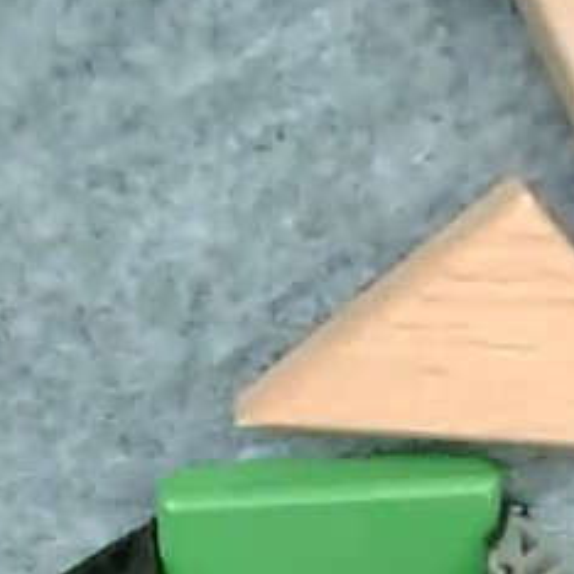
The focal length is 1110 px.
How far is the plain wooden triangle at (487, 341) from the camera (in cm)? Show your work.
Actual size ≈ 2.4 cm
Endpoints: (481, 440), (498, 185)
Size in pixels = sqrt((498 - 481)^2 + (440 - 185)^2) = 256 px
Depth = focal length * actual size / size in pixels = 1110 * 2.4 / 256 = 10.4 cm
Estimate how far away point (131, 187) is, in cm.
10.6
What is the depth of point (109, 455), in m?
0.118
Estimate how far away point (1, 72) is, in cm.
10.2
